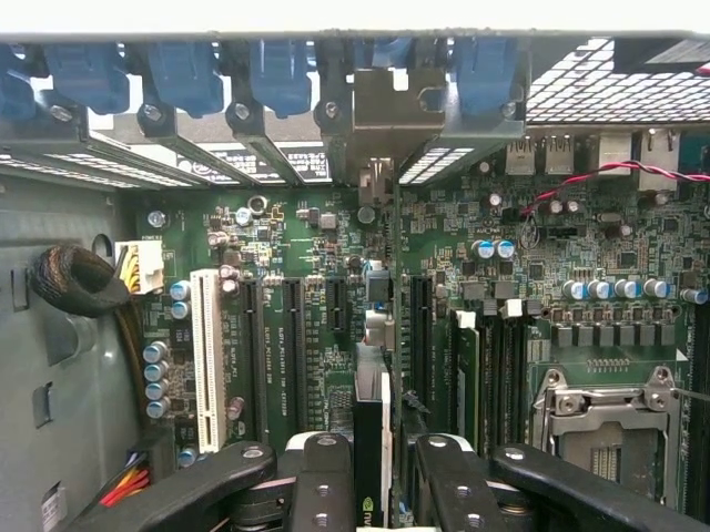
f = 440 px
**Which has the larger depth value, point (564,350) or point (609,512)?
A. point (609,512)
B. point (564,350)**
B. point (564,350)

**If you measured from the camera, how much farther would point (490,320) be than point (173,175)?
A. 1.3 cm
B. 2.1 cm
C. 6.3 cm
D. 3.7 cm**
D. 3.7 cm

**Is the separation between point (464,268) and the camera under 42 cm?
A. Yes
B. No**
A. Yes

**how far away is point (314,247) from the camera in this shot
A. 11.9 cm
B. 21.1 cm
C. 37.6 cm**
B. 21.1 cm

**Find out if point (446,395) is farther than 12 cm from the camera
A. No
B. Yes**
B. Yes

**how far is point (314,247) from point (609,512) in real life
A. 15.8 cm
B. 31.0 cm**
A. 15.8 cm

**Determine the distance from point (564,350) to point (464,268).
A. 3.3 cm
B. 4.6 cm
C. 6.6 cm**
C. 6.6 cm

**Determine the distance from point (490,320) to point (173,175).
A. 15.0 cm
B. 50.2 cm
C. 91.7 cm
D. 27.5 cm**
A. 15.0 cm

